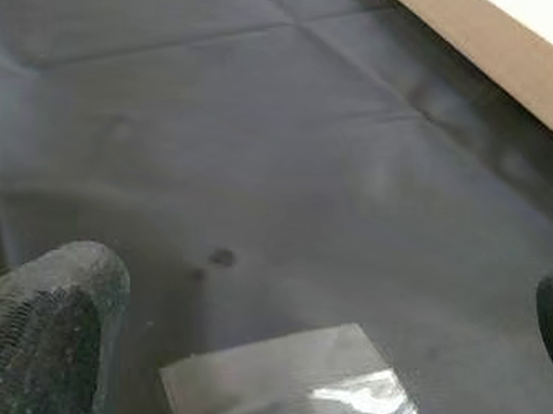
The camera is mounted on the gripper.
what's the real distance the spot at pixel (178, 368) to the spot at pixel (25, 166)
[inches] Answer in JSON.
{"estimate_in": 5.0}
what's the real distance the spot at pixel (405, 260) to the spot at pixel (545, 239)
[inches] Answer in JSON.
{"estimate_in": 2.0}
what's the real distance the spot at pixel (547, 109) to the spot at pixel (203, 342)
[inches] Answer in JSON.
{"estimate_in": 6.7}
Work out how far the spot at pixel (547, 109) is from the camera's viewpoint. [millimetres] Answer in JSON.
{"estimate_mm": 270}
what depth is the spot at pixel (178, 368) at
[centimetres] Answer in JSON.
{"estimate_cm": 19.0}
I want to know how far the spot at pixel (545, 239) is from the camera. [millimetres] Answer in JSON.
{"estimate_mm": 229}
